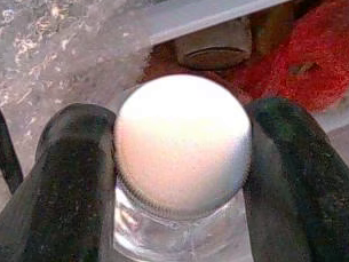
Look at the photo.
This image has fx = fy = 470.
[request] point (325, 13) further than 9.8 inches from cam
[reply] Yes.
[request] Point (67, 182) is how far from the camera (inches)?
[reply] 2.7 inches.
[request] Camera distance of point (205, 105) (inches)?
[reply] 3.7 inches.
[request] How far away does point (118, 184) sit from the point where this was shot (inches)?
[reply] 3.7 inches.
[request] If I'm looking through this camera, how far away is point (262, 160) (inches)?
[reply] 3.4 inches.
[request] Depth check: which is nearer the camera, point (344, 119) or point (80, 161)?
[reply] Point (80, 161).
